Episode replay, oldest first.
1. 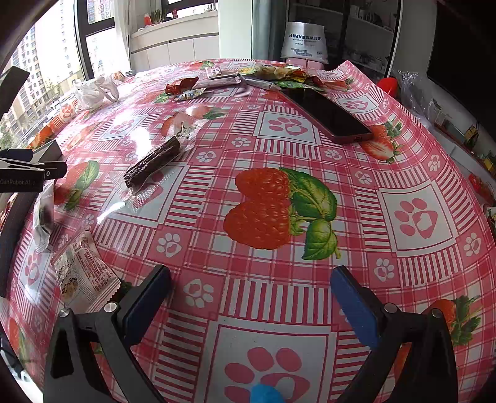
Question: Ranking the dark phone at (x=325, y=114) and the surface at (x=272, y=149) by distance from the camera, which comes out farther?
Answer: dark phone at (x=325, y=114)

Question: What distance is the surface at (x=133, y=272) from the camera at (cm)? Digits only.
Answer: 10.9

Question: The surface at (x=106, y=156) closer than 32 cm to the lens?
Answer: Yep

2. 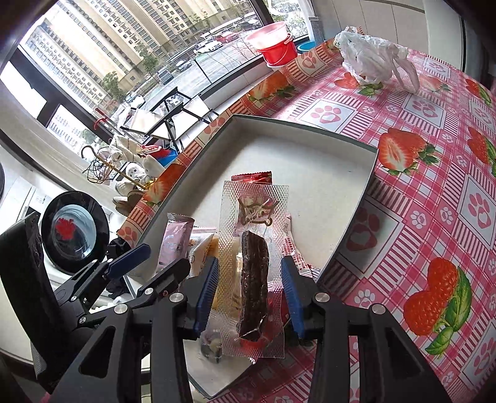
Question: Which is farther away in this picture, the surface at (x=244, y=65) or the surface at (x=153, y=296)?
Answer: surface at (x=244, y=65)

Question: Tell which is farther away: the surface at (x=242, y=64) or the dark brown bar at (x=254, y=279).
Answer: surface at (x=242, y=64)

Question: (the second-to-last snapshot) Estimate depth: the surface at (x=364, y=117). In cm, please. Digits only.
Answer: 23.2

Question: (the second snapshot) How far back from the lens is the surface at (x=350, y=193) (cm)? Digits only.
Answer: 17.3

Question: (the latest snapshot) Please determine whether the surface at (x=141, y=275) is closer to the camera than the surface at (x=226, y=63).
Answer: Yep

